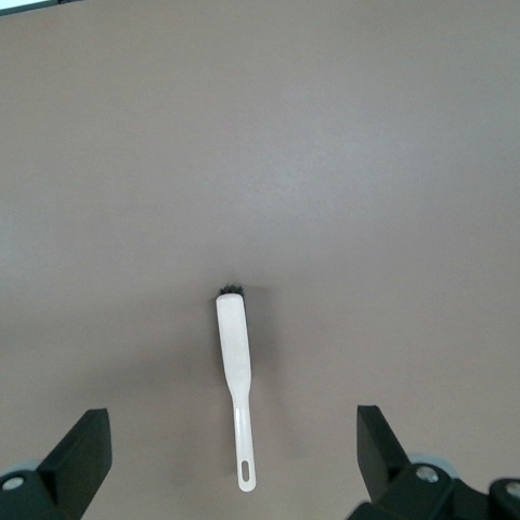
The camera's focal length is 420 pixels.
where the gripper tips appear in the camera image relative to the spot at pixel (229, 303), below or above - below
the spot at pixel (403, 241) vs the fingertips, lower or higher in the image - higher
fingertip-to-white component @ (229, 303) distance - 43.0 cm
